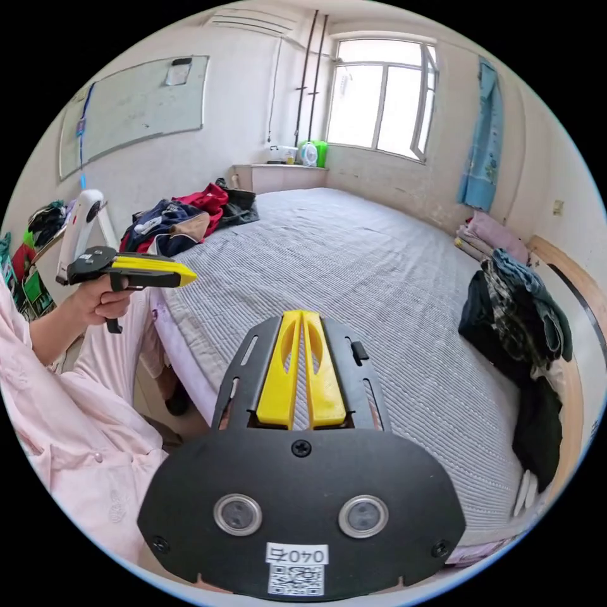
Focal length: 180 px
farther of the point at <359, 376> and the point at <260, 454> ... point at <359, 376>
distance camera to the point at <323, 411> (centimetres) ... 6.0
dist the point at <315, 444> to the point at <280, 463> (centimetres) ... 1.2
